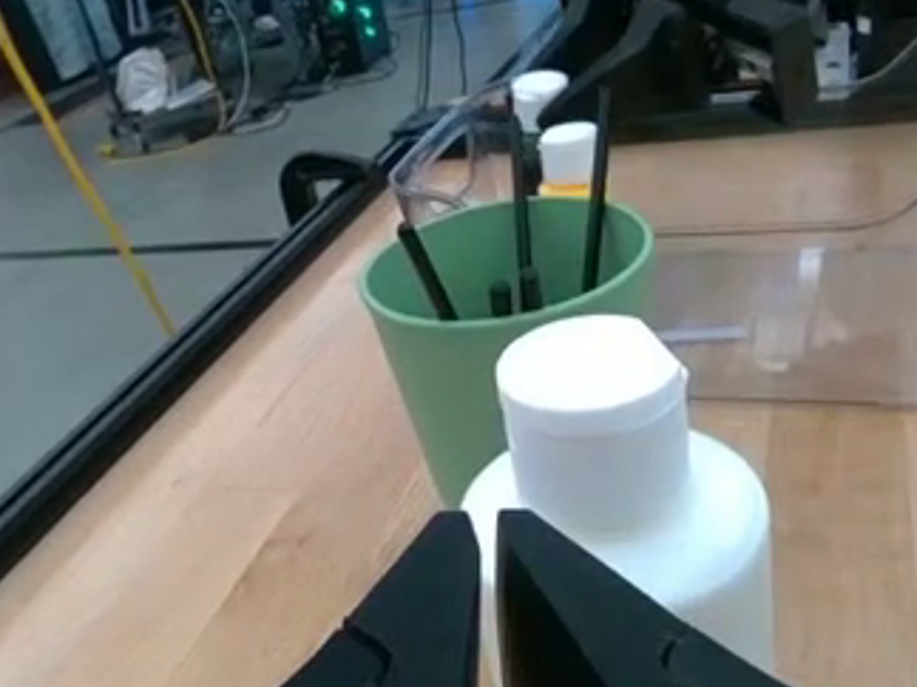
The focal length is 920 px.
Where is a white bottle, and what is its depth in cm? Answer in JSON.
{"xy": [651, 495], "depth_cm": 13.4}
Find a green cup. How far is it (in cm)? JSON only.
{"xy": [444, 353], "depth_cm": 25.1}
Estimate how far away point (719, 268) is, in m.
0.368
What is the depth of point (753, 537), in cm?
14.1
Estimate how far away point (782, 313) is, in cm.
36.8
